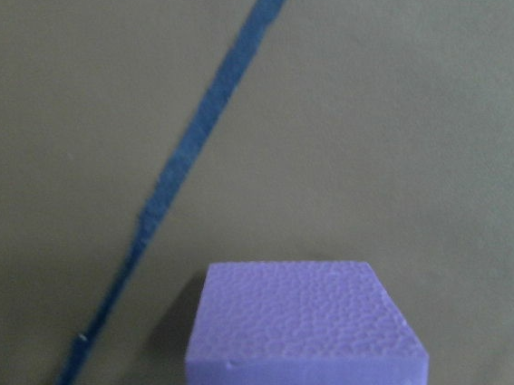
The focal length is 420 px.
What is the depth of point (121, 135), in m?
0.171
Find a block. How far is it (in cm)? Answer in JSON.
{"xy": [283, 322], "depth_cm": 11.6}
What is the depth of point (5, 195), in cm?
17.4
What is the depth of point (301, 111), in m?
0.169
